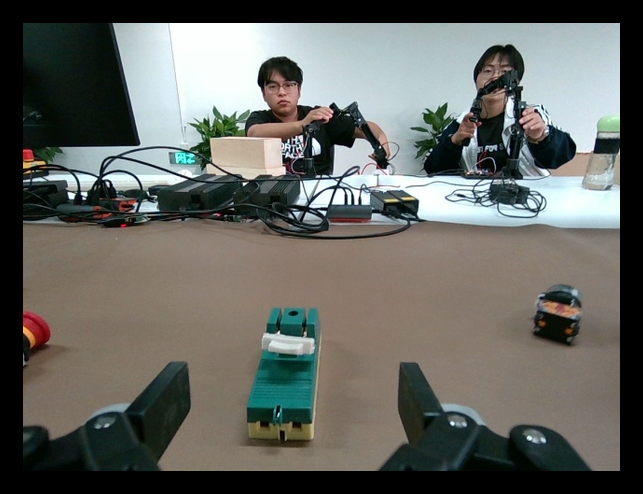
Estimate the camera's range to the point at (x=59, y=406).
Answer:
27.7 centimeters.
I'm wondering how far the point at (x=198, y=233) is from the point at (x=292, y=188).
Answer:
25.8 centimeters.
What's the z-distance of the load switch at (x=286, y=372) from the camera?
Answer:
26.4 centimeters.
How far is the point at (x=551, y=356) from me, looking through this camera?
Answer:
32.8 centimeters.
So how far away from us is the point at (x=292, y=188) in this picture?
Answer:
84.8 centimeters.
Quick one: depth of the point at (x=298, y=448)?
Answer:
24.0 centimeters.
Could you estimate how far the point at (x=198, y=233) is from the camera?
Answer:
68.2 centimeters.
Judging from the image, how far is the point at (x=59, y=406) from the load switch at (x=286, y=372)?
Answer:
18.0 centimeters.
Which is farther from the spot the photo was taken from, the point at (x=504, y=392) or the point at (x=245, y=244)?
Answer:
The point at (x=245, y=244).
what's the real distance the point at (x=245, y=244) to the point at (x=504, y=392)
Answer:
45.5 centimeters.
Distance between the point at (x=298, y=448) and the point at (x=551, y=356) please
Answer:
24.4 centimeters.
